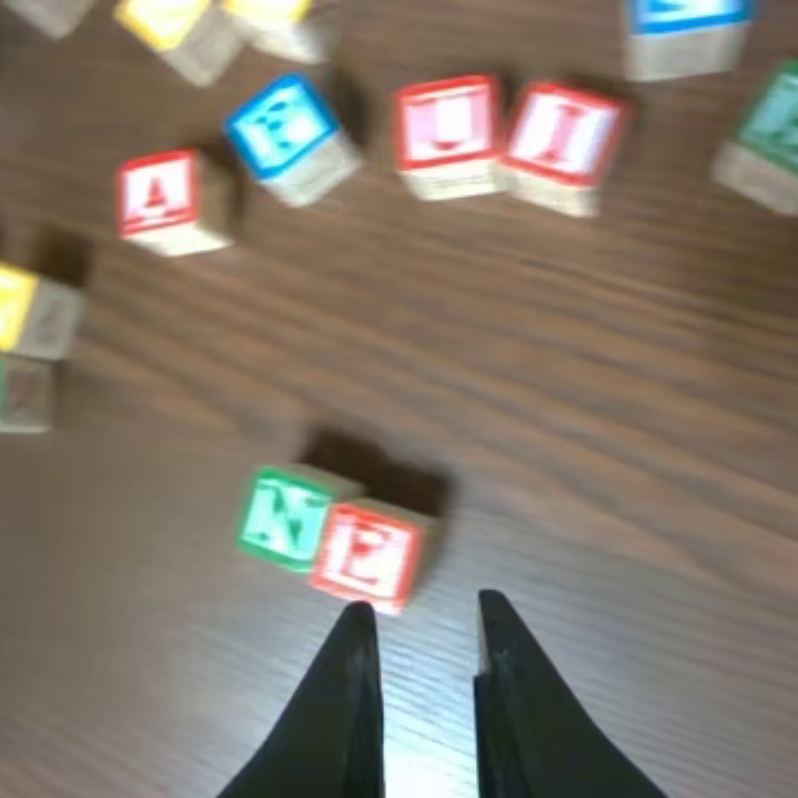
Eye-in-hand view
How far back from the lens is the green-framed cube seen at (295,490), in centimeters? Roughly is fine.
24cm

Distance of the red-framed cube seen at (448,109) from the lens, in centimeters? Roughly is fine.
24cm

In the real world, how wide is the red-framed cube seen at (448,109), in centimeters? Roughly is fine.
4cm

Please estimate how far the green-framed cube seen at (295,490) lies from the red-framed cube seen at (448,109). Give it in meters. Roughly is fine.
0.14m

